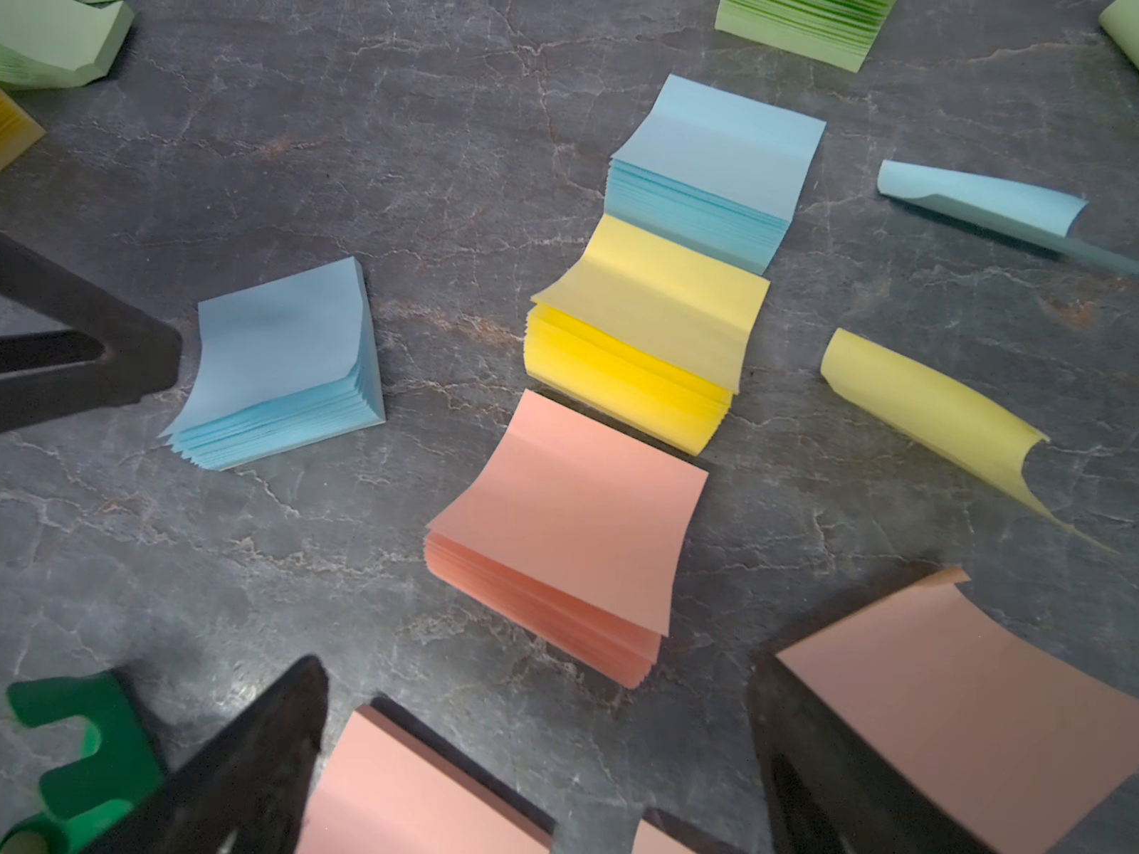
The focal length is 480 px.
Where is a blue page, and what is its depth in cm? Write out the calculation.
Position in the image: (725, 144)
Edges: (649, 115), (806, 171)
Size in pixels = √((806 − 649)² + (171 − 115)²) = 167 px
True size ≈ 7.5 cm
Depth = focal length × true size / size in pixels = 480 × 7.5 / 167 = 21.6 cm
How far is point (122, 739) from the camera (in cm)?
17.0
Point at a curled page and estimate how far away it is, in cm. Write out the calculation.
Position in the image: (1024, 211)
Edges: (1017, 238), (1034, 186)
Size in pixels = √((1034 − 1017)² + (238 − 186)²) = 55 px
True size ≈ 2.4 cm
Depth = focal length × true size / size in pixels = 480 × 2.4 / 55 = 20.9 cm
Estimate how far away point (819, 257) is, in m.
0.212
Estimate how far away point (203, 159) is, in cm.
26.5
